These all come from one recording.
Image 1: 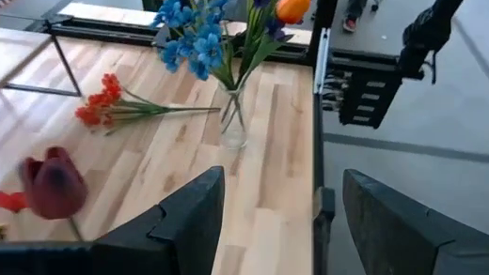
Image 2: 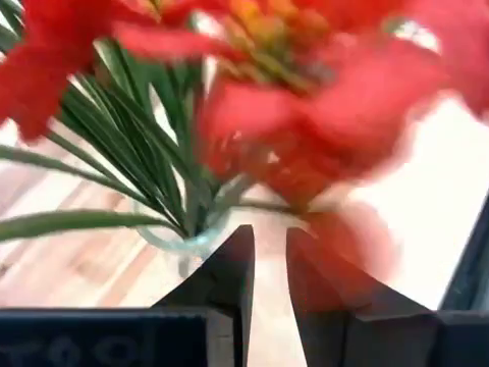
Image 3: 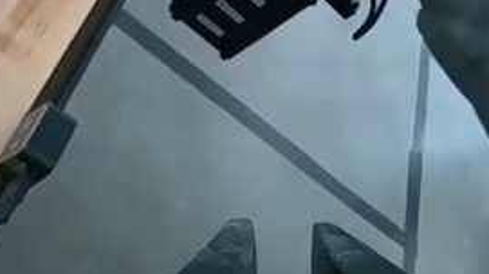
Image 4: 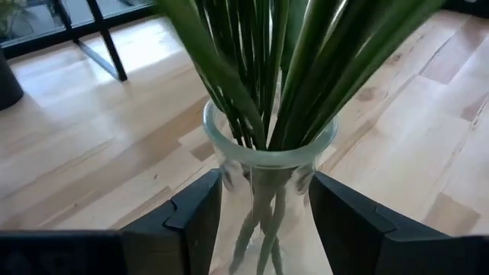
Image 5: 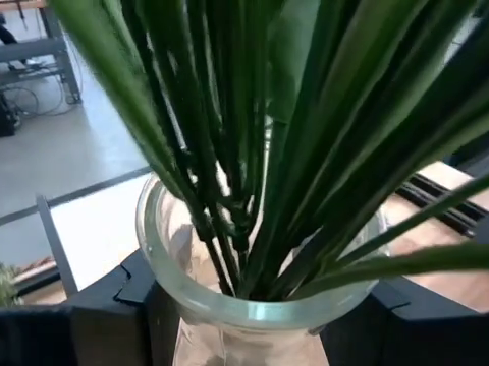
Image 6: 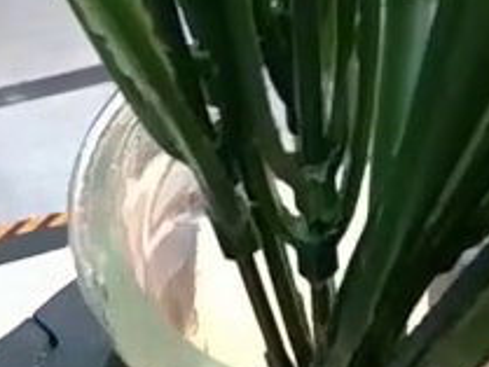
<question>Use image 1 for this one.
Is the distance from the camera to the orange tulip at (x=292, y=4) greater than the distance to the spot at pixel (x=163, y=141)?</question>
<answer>nope</answer>
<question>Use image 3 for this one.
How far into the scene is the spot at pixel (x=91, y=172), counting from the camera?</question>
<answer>1.421 metres</answer>
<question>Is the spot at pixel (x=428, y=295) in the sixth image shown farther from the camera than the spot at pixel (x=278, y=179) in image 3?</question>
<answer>nope</answer>
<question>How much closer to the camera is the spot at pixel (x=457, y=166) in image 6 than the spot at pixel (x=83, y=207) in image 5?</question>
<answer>0.360 metres</answer>
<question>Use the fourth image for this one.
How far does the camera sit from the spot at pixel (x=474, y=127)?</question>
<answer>0.279 metres</answer>
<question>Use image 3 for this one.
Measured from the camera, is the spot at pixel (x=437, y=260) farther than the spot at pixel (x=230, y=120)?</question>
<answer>yep</answer>
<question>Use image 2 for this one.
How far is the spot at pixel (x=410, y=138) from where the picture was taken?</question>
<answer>0.333 metres</answer>
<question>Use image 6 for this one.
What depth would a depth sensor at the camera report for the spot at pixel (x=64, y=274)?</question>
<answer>0.238 metres</answer>
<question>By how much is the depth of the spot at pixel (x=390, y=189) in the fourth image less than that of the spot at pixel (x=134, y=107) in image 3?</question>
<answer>1.357 metres</answer>
